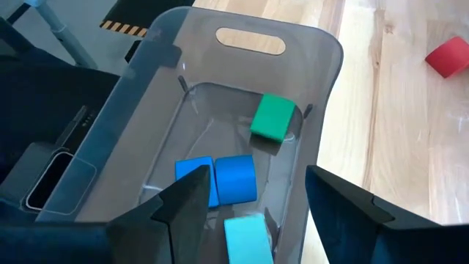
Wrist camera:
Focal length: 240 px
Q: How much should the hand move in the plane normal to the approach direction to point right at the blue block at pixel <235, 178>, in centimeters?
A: 1.1 cm left and 3.8 cm down
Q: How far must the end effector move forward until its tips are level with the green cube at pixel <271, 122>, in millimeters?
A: 95 mm
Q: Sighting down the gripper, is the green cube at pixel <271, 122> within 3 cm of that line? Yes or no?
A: yes
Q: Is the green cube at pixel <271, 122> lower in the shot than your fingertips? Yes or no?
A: no
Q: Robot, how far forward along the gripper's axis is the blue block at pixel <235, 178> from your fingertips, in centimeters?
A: 5.8 cm
